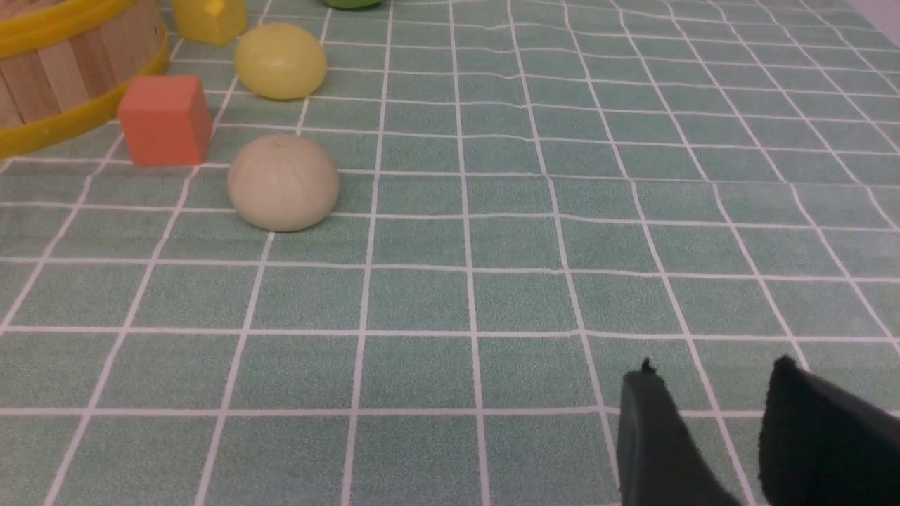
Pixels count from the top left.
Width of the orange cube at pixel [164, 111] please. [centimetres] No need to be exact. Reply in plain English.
The span of the orange cube at pixel [164, 111] from edge to edge is 5 cm.
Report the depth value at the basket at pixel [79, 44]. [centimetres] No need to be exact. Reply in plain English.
From the lens, the basket at pixel [79, 44] is about 34 cm away.
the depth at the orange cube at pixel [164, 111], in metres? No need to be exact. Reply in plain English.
From the lens, the orange cube at pixel [164, 111] is about 0.33 m away.
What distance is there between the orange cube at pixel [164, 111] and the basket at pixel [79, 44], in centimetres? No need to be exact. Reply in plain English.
distance from the orange cube at pixel [164, 111] to the basket at pixel [79, 44] is roughly 7 cm
